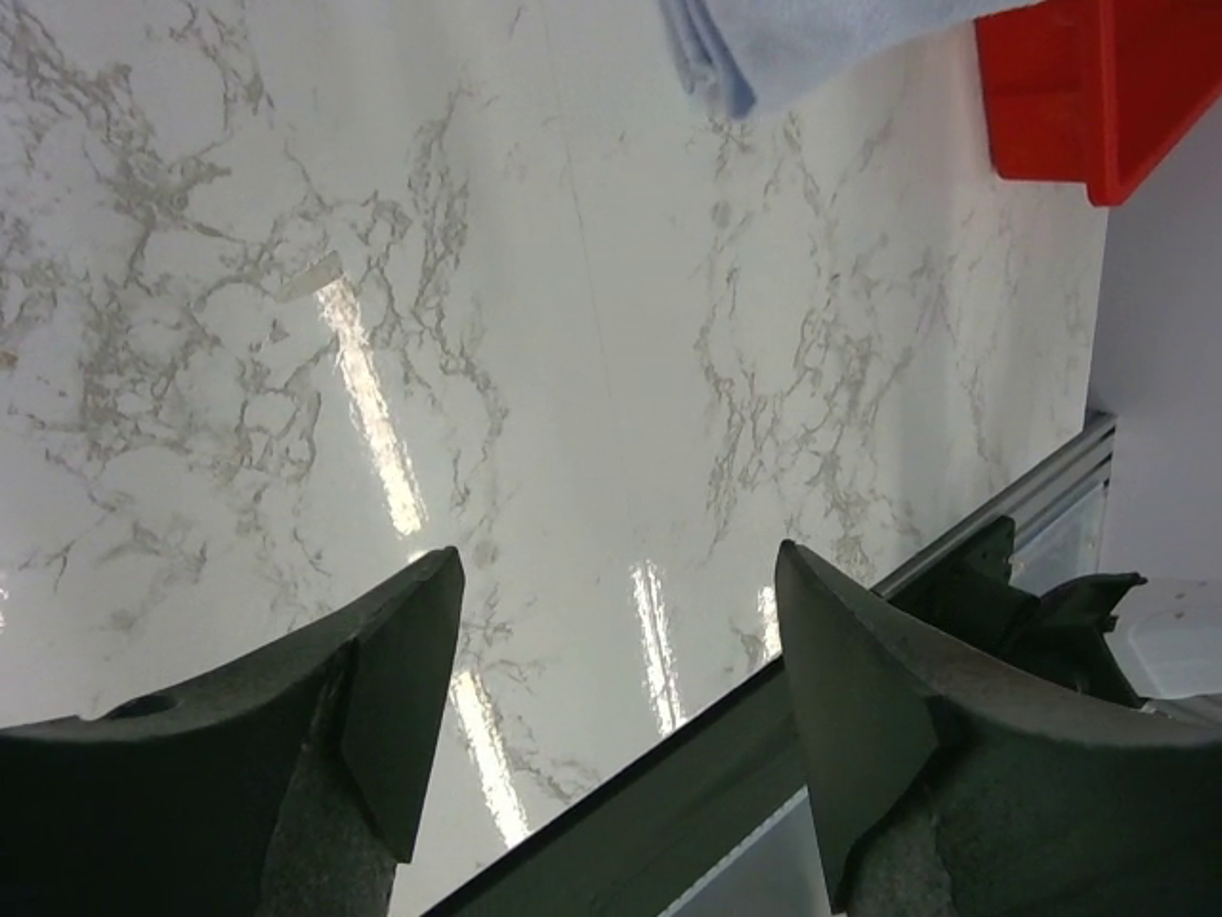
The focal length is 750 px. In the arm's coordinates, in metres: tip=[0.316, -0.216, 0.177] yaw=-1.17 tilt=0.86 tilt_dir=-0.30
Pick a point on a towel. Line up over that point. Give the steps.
Towel: at (749, 56)
Spot straight below the gripper: (352, 419)
Offset right in the picture ≈ 0.180 m
Offset up in the picture ≈ 0.143 m
Picture right, in the arm's axes = (cos(yaw), sin(yaw)) = (cos(-1.17), sin(-1.17)) = (0.390, -0.921)
Picture up, in the arm's axes = (-sin(yaw), cos(yaw)) = (0.921, 0.390)
Move = offset right * picture right + offset up * picture up = 0.180 * (0.390, -0.921) + 0.143 * (0.921, 0.390) = (0.202, -0.110) m
Goal = tip + move = (0.316, -0.216) + (0.202, -0.110) = (0.518, -0.326) m
Length of the move = sqrt(0.202^2 + (-0.110)^2) = 0.230 m
Already lined up (within 0.02 m)? 0.230 >= 0.02, so no
